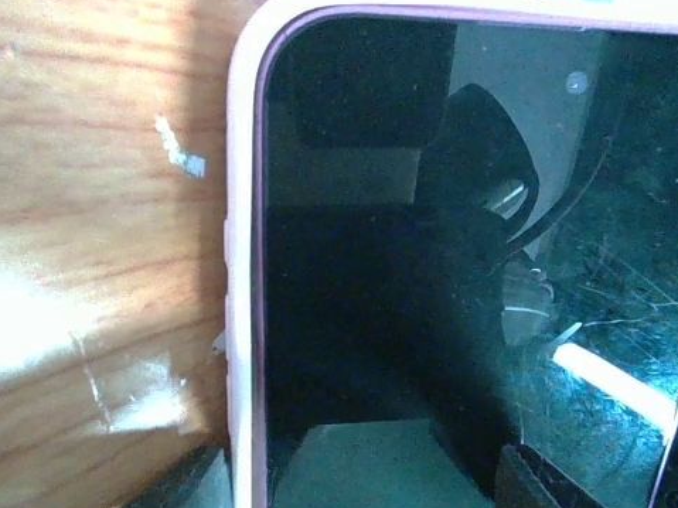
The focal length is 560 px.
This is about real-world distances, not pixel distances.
### Give me the direct distance from the spot at (327,364) to the spot at (671,323).
2.8 in

### Give the depth of the spot at (312,38) relative to the camera.
2.9 in

### Which one is farther, camera-wise: the spot at (671,323) or the spot at (483,45)?
the spot at (671,323)

### What distance is there between the spot at (483,45) and the spot at (508,312)?
1.7 in

### What's the spatial distance between the spot at (312,38) and the spot at (599,474)?
4.2 in

### depth from camera for the spot at (599,474)
4.6 in

### In this picture, how far from the camera is the spot at (327,364)?
3.4 in

### I'd like the distance from the camera to the spot at (508,312).
3.8 in

